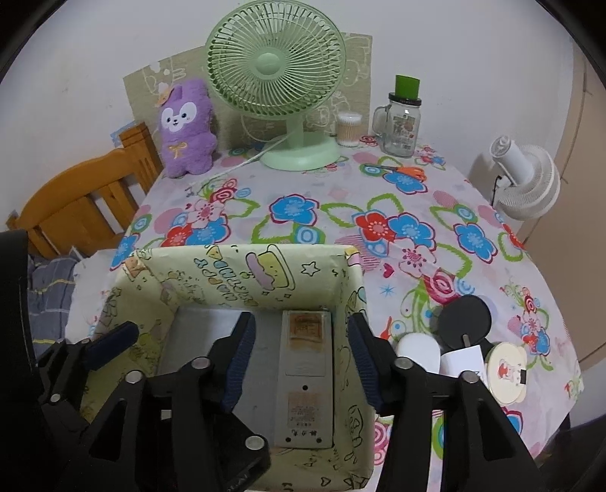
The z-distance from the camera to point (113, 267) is 29.4 centimeters.
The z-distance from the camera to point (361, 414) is 9.4 centimeters.
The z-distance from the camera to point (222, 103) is 43.5 centimeters.
